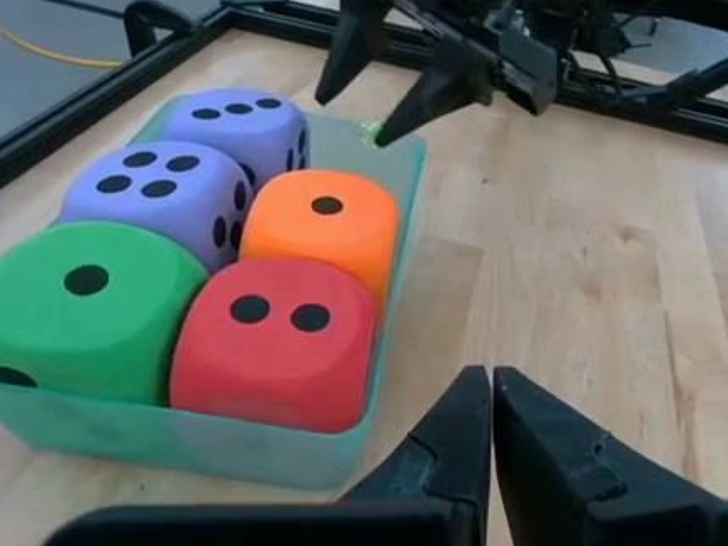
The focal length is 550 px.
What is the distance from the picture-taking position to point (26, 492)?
0.269m

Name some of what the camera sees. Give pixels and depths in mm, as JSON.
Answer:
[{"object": "translucent teal tray", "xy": [323, 462], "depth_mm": 242}]

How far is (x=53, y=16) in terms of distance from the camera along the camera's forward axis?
263.7cm

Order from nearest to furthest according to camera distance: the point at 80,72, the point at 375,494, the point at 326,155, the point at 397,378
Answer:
the point at 375,494
the point at 397,378
the point at 326,155
the point at 80,72

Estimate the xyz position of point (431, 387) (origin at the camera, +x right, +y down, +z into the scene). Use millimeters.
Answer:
(40, 67, 317)

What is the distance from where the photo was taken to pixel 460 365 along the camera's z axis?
1.082 feet

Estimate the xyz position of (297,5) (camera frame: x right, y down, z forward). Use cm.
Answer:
(-7.7, -32.4, 68.9)

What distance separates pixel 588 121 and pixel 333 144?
0.317 m

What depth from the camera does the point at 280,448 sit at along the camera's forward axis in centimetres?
23.7

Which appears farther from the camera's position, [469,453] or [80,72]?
[80,72]

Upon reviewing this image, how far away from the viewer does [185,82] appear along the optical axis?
1.850 feet

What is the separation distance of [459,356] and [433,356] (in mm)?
16

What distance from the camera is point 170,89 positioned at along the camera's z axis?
553mm

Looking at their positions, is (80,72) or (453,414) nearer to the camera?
(453,414)

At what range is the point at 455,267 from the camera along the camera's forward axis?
1.297 ft

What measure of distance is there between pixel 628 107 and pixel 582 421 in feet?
1.974

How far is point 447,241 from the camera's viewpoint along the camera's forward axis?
0.414 meters

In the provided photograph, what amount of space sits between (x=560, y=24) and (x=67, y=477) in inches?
23.46
